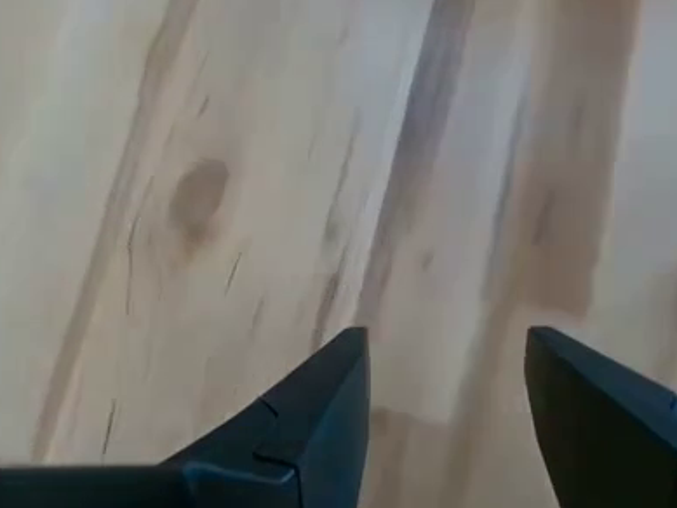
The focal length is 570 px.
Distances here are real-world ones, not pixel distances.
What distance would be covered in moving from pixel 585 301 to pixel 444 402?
7.0 centimetres

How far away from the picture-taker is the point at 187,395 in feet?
0.679

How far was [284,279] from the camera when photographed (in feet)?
0.702

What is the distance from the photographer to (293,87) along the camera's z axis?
22.5 cm

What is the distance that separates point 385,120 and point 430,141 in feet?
0.065

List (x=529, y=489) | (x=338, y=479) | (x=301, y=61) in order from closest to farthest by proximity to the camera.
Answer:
(x=338, y=479) < (x=529, y=489) < (x=301, y=61)

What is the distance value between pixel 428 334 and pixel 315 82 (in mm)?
108

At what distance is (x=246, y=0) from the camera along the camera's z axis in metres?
0.230

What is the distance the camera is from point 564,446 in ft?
0.274

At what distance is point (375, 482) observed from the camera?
0.669 ft

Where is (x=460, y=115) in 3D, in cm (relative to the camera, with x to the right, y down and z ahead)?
(5.0, -5.6, 22.5)

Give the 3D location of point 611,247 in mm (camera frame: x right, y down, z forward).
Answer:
(112, -3, 220)

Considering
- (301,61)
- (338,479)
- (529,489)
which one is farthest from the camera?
(301,61)

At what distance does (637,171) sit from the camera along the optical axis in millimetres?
225

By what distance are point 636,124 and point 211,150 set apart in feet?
0.575

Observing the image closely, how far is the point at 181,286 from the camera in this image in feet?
0.698

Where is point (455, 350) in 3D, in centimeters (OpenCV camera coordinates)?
(4.5, 3.7, 21.2)

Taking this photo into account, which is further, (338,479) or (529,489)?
(529,489)

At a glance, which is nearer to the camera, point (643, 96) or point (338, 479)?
point (338, 479)

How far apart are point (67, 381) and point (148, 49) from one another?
126mm

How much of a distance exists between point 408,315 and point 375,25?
0.390 feet

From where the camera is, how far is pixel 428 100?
0.226 metres
